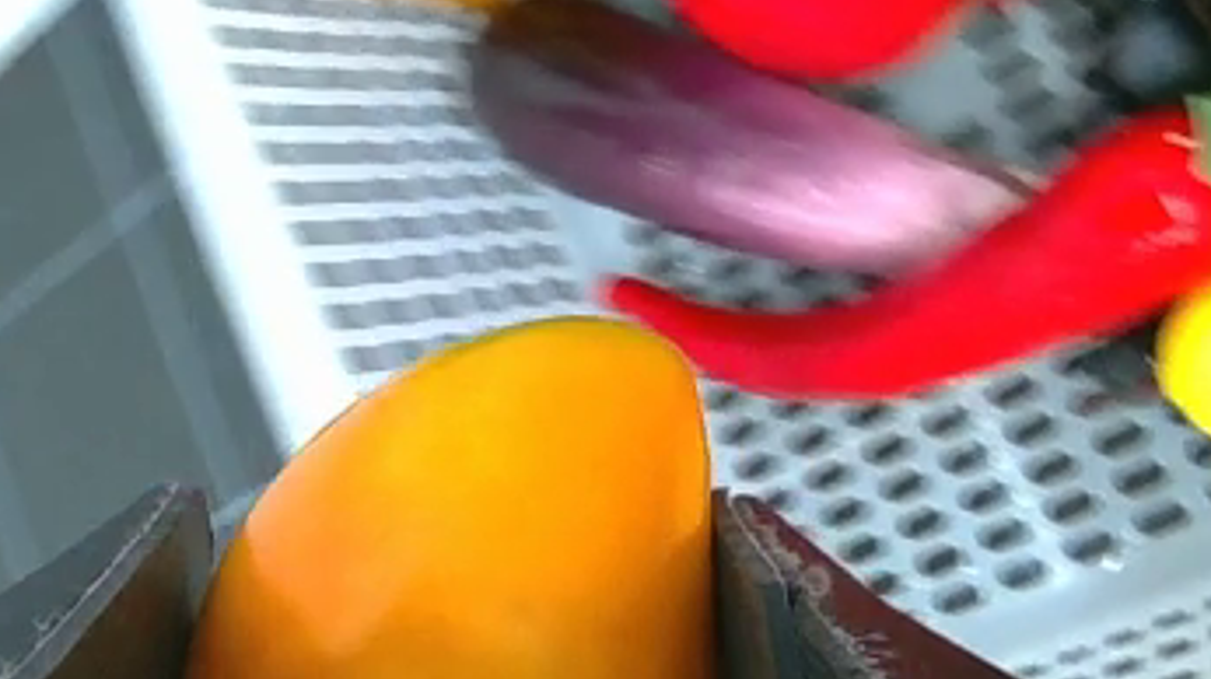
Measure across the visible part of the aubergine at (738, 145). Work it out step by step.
Actual size ≈ 3.8 cm
Edges: (703, 238), (765, 75)
Size in pixels = sqrt((765 - 703)^2 + (238 - 75)^2) = 174 px
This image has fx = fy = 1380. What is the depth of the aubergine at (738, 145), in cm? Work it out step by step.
Depth = focal length * actual size / size in pixels = 1380 * 3.8 / 174 = 30.1 cm
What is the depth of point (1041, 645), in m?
0.305
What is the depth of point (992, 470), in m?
0.311
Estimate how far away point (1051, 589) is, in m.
0.307
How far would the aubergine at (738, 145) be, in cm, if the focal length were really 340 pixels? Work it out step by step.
Depth = focal length * actual size / size in pixels = 340 * 3.8 / 174 = 7.4 cm
